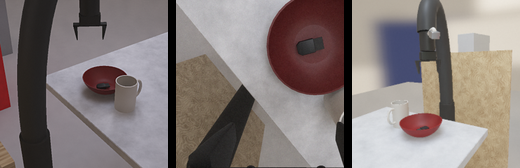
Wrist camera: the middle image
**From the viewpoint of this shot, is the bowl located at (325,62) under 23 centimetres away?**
No

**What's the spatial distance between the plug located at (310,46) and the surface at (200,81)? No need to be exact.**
They're about 76 centimetres apart.

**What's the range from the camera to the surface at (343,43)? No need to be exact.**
32 centimetres, roughly.

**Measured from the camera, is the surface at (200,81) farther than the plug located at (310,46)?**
Yes

